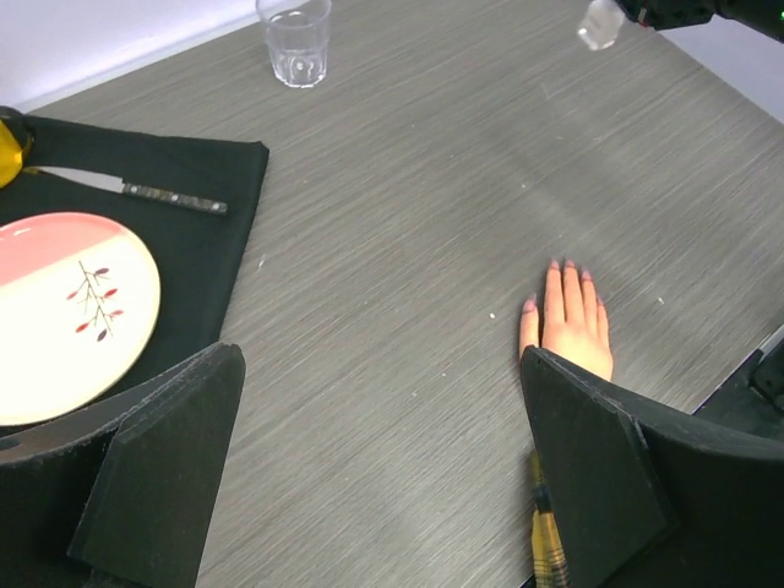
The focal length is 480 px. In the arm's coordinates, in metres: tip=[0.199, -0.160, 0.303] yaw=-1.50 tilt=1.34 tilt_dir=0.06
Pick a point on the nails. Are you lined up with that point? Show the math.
Nails: pixel (570, 265)
Going straight down, the gripper lands at: (365, 469)
Gap right in the picture: about 0.209 m
Gap up in the picture: about 0.201 m
Picture right, in the arm's axes = (cos(yaw), sin(yaw)) = (cos(-1.50), sin(-1.50)) = (0.071, -0.997)
Picture up, in the arm's axes = (-sin(yaw), cos(yaw)) = (0.997, 0.071)
Move = gap right * picture right + gap up * picture up = 0.209 * (0.071, -0.997) + 0.201 * (0.997, 0.071) = (0.215, -0.194) m
New position = tip + move = (0.199, -0.160) + (0.215, -0.194) = (0.414, -0.354) m
Distance to move = sqrt(0.215^2 + (-0.194)^2) = 0.290 m
Lined up (within 0.02 m)? 0.290 >= 0.02, so no
